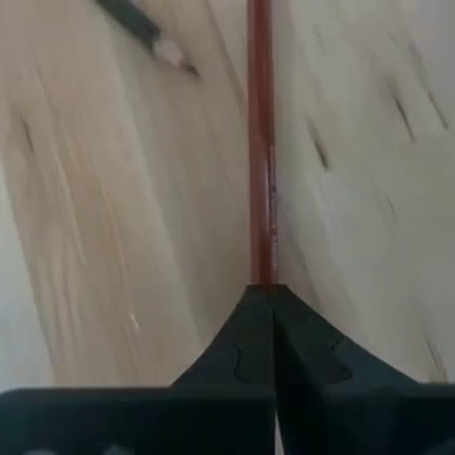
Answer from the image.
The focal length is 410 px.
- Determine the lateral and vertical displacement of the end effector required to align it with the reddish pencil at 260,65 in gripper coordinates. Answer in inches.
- Left 0.1 in; up 2.3 in.
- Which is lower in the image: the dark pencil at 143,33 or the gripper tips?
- The gripper tips.
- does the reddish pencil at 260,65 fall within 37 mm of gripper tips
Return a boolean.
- False
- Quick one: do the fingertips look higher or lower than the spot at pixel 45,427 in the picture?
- Higher.
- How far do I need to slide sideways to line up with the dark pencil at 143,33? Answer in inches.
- Left 1.2 in.
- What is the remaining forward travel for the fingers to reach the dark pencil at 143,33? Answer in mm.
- 19 mm.
